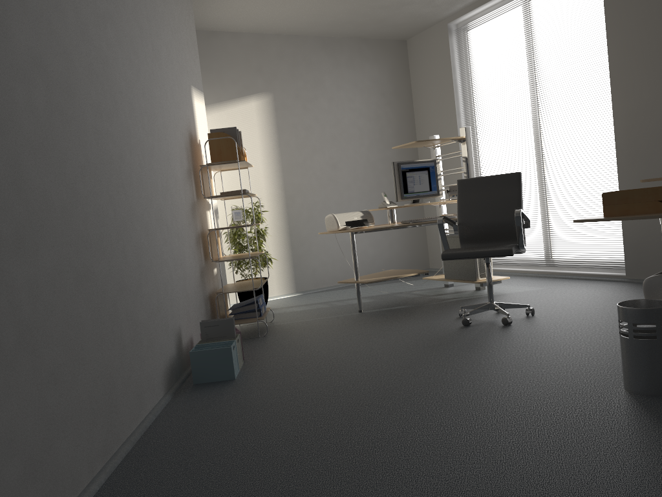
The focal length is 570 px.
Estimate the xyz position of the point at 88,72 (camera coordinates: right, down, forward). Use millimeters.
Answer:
(-1068, -777, 2528)

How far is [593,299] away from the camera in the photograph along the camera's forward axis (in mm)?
4456

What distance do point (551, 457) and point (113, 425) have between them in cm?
169

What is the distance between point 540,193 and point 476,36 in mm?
1917

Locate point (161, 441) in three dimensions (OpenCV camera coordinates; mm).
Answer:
(-736, 836, 2485)

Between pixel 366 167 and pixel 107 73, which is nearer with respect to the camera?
pixel 107 73

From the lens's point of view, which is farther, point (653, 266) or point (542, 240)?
point (542, 240)

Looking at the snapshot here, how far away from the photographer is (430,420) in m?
2.38

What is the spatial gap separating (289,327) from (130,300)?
2158 millimetres

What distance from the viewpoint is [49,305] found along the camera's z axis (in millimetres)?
1931

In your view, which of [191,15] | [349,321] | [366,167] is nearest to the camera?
[349,321]

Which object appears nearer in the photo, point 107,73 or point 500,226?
point 107,73

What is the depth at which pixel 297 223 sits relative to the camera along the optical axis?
21.9ft

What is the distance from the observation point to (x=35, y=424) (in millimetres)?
1759

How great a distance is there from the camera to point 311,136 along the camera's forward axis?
6743 millimetres

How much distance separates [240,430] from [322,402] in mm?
435

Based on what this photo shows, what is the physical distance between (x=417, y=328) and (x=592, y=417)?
6.44 feet

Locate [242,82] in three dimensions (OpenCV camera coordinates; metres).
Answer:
(-0.98, -1.83, 6.34)

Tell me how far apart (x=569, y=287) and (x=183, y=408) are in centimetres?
369

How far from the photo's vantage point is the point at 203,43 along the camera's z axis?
614 cm

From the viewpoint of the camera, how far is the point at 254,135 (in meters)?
6.41

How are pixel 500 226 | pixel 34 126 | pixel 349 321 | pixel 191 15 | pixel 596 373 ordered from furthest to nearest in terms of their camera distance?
1. pixel 191 15
2. pixel 349 321
3. pixel 500 226
4. pixel 596 373
5. pixel 34 126

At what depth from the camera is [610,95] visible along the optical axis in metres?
5.19
